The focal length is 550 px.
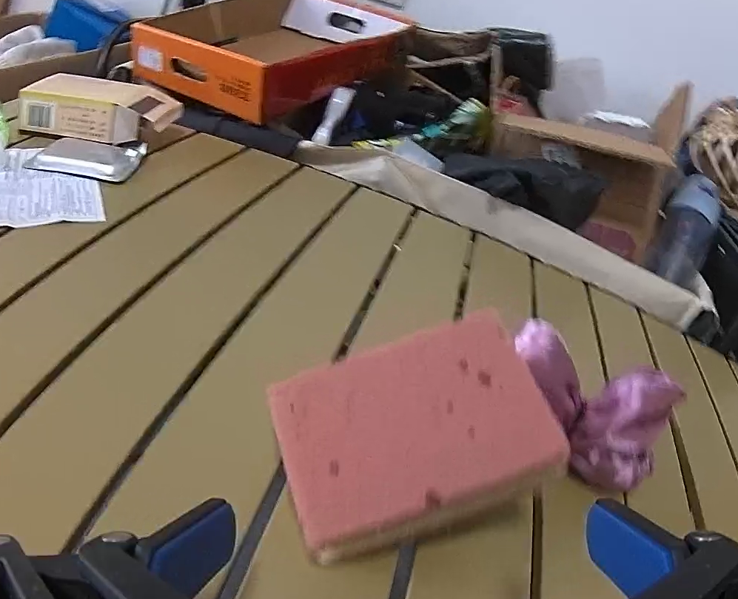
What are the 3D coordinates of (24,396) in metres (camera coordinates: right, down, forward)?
(-0.159, 0.039, 0.216)

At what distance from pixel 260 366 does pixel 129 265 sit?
11.8 centimetres

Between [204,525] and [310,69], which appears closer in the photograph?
[204,525]

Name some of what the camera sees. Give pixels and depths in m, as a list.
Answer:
- crumpled purple cloth [609,421]: 0.252 m
- carton [91,109]: 0.435 m
- slatted table [47,347]: 0.245 m
- foil pouch [84,160]: 0.400 m
- pink sponge [417,429]: 0.199 m

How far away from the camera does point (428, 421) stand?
200 millimetres

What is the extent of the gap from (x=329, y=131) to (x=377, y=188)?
9.4cm

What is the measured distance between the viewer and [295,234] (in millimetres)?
417

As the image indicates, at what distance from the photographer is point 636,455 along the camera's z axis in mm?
260

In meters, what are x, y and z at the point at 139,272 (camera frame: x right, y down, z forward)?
(-0.141, -0.019, 0.320)

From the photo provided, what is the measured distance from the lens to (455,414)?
0.656ft

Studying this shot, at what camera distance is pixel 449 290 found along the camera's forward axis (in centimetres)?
41.4

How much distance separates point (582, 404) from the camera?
0.267 m

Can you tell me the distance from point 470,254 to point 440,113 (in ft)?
0.800

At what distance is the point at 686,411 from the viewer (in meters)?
0.378

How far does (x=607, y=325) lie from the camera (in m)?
0.456

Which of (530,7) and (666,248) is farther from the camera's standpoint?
(530,7)

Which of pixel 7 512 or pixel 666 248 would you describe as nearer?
pixel 7 512

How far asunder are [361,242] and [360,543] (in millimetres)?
282
